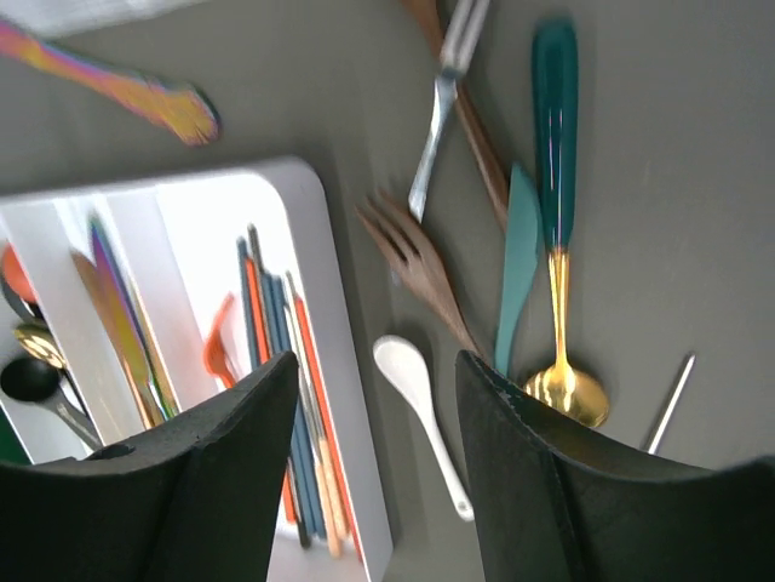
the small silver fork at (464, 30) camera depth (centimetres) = 17.5
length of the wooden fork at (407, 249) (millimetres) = 88
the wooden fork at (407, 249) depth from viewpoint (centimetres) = 21.3
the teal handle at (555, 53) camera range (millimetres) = 166
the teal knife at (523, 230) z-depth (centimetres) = 19.3
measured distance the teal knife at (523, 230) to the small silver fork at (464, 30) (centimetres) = 7.9
